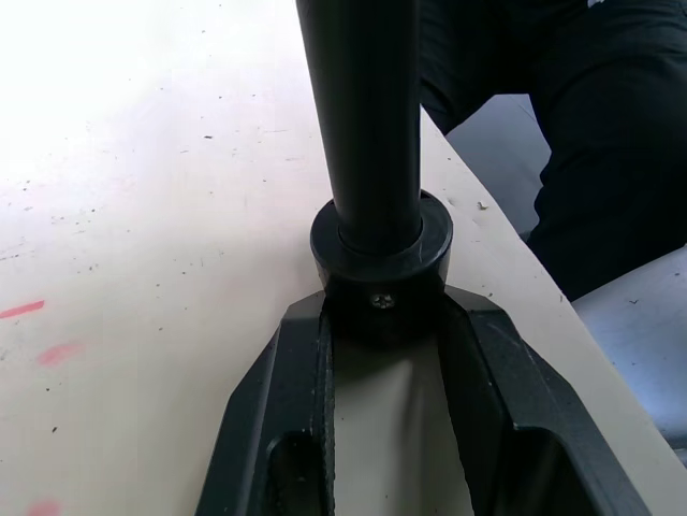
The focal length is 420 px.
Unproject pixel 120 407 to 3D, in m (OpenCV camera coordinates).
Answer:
(-0.047, 0.032, 0.087)

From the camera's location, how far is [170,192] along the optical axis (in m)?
0.127

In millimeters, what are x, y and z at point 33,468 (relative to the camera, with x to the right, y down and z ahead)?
(-60, 41, 81)

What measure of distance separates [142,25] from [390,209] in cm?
18.5

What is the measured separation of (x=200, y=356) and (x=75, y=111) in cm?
11.9

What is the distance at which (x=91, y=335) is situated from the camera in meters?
0.099

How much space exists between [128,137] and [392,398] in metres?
0.123

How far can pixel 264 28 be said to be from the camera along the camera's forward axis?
185 mm

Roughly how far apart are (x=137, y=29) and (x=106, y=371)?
0.166 meters

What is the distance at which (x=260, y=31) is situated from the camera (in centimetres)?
18.3

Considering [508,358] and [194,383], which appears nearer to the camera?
[508,358]

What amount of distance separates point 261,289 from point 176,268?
0.025 meters

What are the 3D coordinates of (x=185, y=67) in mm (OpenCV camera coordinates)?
(-64, -76, 169)

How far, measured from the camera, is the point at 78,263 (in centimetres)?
11.2

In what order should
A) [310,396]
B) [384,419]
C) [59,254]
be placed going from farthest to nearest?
[59,254] > [384,419] > [310,396]

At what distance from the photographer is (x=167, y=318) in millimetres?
100

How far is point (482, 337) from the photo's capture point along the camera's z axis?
7.0 cm

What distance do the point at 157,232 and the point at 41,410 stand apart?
0.050 m

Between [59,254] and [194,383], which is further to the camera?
[59,254]

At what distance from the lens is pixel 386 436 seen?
0.085 m

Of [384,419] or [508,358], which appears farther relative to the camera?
[384,419]

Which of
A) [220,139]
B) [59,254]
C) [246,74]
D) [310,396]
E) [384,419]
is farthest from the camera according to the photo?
[246,74]

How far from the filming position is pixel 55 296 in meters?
0.106
